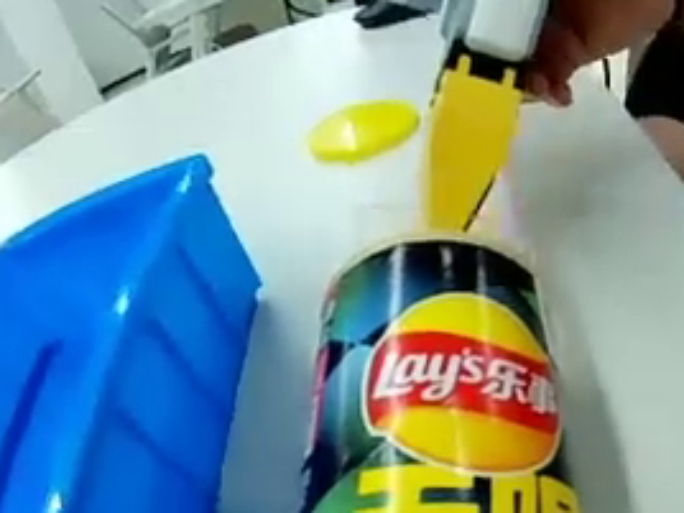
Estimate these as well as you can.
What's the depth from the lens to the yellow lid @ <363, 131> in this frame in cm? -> 33.5
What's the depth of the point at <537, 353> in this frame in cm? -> 11.4
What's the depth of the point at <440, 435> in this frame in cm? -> 9.3
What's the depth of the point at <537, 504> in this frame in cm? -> 8.4
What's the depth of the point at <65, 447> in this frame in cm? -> 11.3
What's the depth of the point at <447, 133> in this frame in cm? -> 15.5
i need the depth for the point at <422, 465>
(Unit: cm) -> 8.9
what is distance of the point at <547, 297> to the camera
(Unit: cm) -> 19.6
